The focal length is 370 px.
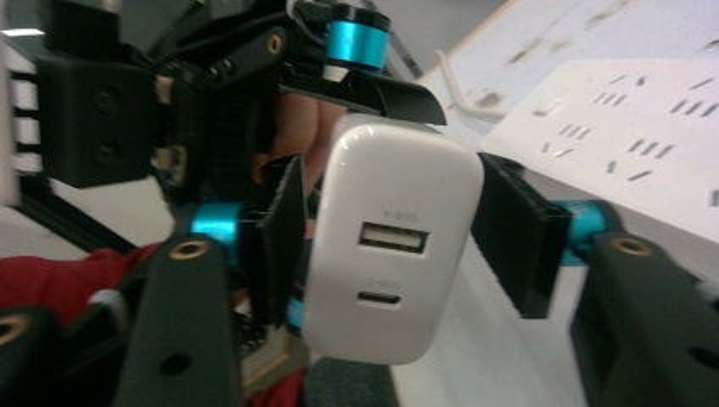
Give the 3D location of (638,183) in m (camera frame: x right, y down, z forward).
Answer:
(0.116, -0.008, 0.152)

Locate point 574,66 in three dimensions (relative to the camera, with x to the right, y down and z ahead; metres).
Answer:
(0.139, -0.088, 0.237)

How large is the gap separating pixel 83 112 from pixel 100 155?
0.016 m

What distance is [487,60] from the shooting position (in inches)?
16.16

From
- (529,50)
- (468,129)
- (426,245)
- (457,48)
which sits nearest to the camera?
(426,245)

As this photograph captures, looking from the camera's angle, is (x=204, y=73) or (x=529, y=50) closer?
(x=204, y=73)

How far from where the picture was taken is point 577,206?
0.086 metres

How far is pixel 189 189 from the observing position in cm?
15.4

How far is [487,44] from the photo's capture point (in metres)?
0.440

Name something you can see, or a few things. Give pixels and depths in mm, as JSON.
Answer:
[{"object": "power strip", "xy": [629, 138], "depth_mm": 170}, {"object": "charger", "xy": [390, 246], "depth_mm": 79}]

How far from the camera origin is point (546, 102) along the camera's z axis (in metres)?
0.229

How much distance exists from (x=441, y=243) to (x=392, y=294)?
0.052 ft

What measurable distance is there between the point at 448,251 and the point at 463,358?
0.434 ft

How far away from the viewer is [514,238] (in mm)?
87

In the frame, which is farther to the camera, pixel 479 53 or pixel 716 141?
pixel 479 53

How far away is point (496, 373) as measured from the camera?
17.0cm

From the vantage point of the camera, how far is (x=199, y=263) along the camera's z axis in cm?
6.8
